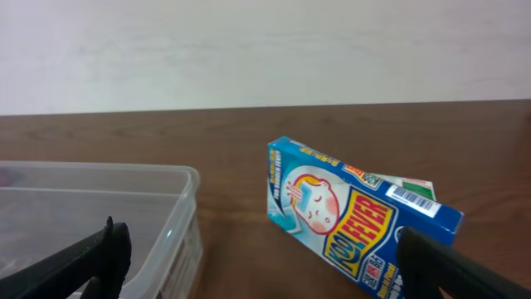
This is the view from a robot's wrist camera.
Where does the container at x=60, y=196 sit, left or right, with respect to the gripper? From the hand's current position, the container at x=60, y=196 is to the left.
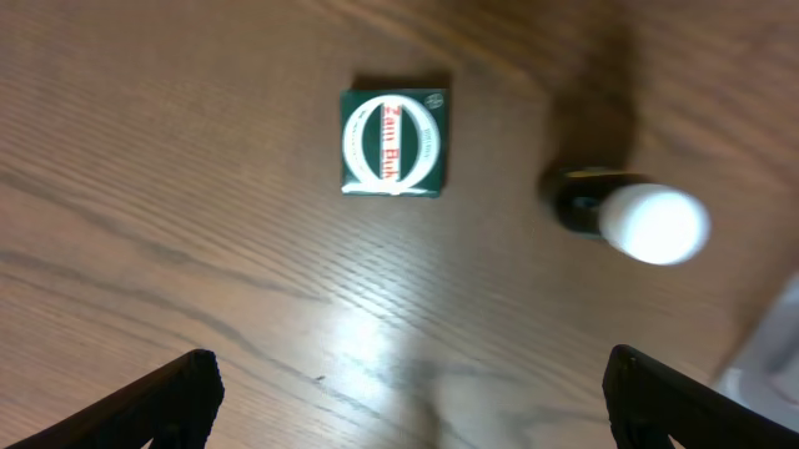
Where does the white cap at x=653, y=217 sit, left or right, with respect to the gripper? From the hand's current position, the white cap at x=653, y=217 is to the right.
